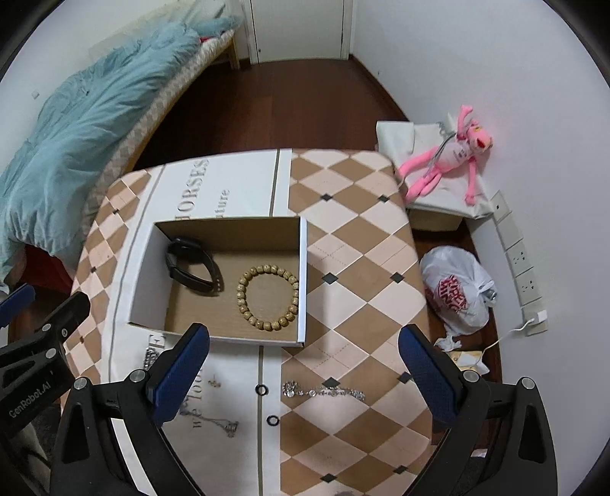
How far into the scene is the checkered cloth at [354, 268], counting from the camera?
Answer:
about 277mm
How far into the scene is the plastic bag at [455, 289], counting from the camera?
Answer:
about 518mm
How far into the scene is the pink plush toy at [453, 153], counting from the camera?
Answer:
about 584mm
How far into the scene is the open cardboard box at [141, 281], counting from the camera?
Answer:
about 207mm
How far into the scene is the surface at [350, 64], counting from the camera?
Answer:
about 1565mm
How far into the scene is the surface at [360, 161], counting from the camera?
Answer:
about 353mm
